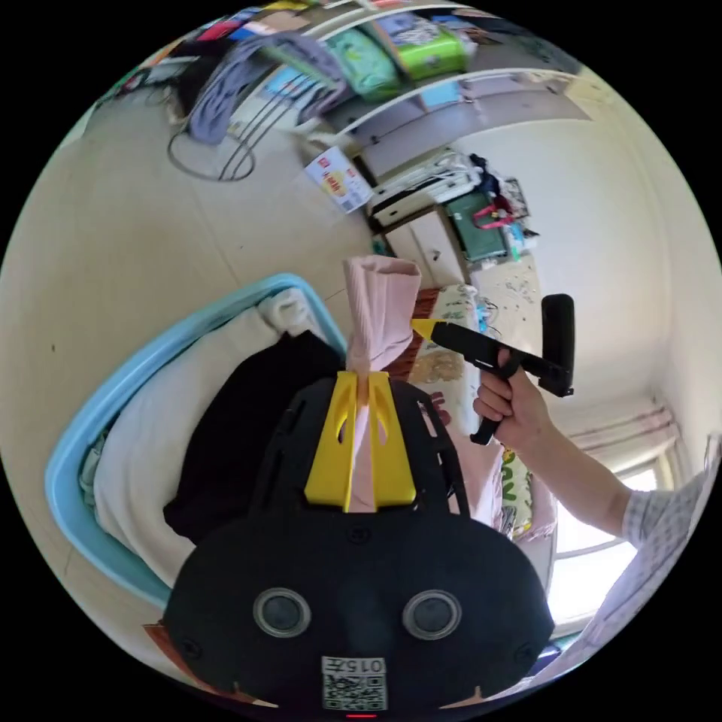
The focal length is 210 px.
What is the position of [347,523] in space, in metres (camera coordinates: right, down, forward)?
(-0.005, 0.042, 0.049)

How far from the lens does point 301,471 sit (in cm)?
6.7

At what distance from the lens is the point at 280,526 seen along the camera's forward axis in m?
0.046

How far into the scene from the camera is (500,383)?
187mm

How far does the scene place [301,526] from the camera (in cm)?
4.7

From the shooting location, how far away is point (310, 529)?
0.151ft

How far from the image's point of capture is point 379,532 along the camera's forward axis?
4.6 cm

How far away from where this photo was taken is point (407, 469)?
0.069 metres

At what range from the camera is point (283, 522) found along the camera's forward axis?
0.155 feet

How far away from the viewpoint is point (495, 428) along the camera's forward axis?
20.0cm
